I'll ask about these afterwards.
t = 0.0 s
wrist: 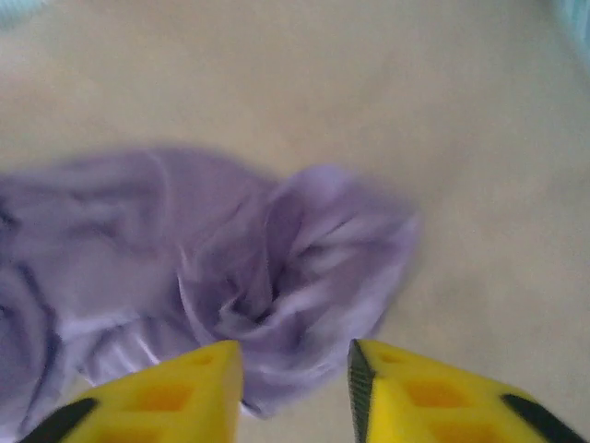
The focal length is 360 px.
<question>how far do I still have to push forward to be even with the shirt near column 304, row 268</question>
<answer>The shirt near column 304, row 268: 139 mm.</answer>
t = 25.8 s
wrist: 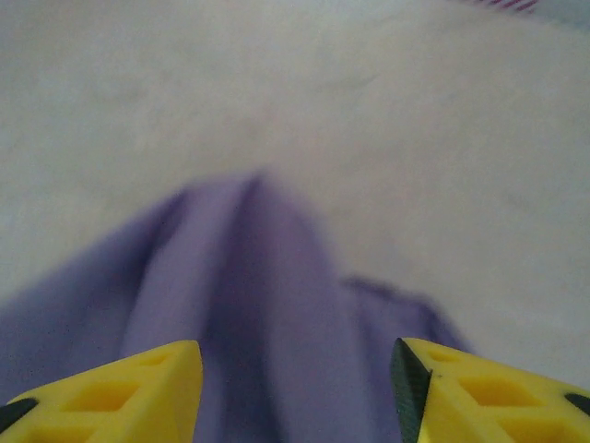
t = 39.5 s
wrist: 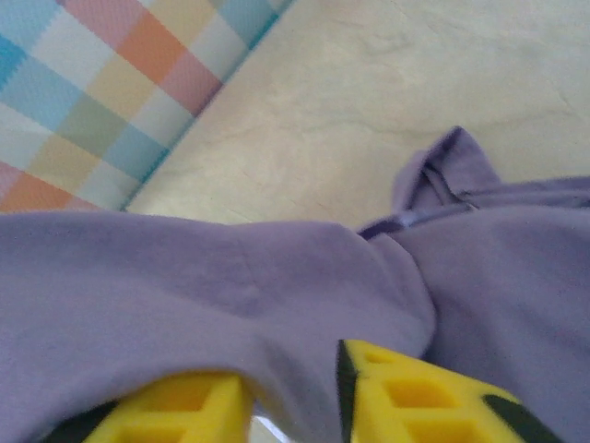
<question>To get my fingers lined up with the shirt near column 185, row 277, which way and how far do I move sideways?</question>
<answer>It's 34 mm to the left.</answer>
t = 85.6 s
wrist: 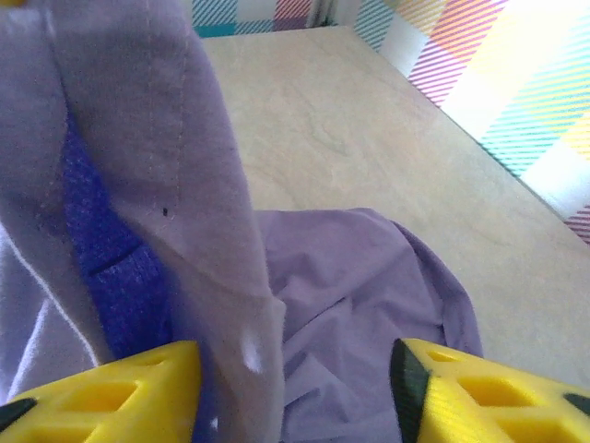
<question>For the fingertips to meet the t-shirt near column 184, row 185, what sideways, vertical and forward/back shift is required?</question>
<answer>Should be 23 mm to the left, 47 mm up and 2 mm forward.</answer>
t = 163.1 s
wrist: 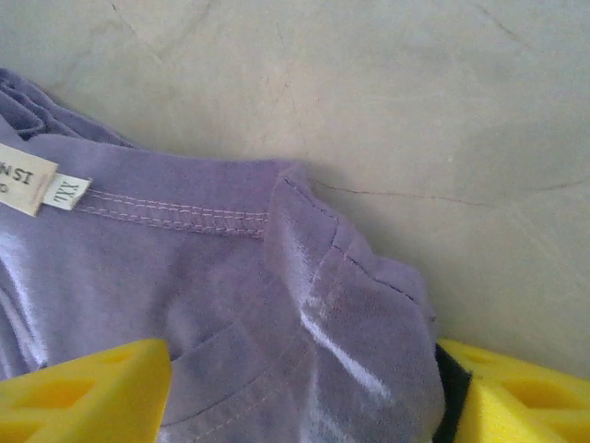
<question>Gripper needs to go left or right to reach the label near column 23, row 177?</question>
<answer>It's left for the label near column 23, row 177.</answer>
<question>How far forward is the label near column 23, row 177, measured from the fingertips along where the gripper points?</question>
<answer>Roughly 43 mm ahead of the tips.</answer>
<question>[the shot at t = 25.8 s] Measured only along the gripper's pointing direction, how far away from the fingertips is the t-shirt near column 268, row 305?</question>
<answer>150 mm forward.</answer>
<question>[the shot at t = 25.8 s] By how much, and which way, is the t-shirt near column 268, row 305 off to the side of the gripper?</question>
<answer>Best guess: 19 mm to the left.</answer>
